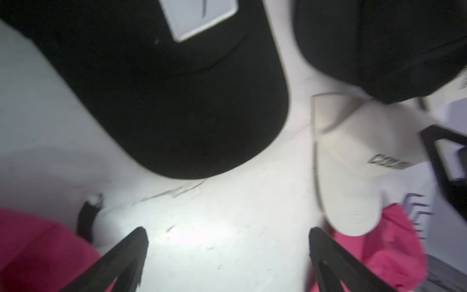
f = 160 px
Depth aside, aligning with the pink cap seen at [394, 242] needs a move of 26.9 centimeters right and 16.8 centimeters down.
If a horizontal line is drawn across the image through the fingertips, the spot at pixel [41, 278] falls below it.
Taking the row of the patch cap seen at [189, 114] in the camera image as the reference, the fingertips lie below it.
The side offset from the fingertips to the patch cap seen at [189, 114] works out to 3.0 centimeters left.
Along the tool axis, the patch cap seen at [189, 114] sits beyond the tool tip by 5.5 centimeters.
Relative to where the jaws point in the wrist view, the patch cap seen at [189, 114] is 5.2 centimeters up.
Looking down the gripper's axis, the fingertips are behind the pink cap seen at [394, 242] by 10.7 centimeters.
